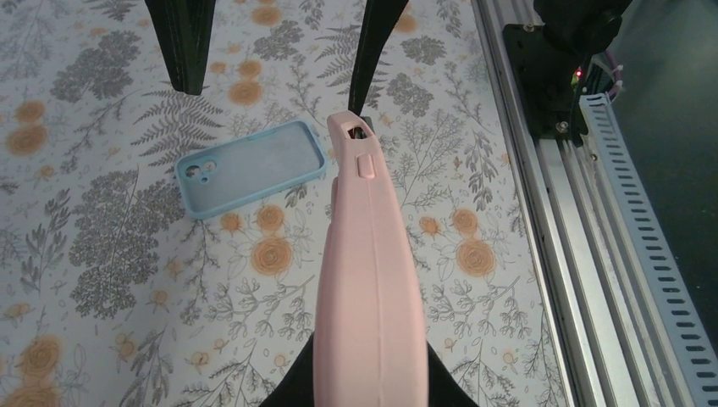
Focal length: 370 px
distance camera the case near (258, 165)
Measure in mm. Just the number.
401

Is the spot at pixel (2, 247) at a shallower depth than the spot at pixel (410, 33)?
yes

Report the depth value at the metal rail near (542, 195). Measure in mm. Just the number.
409

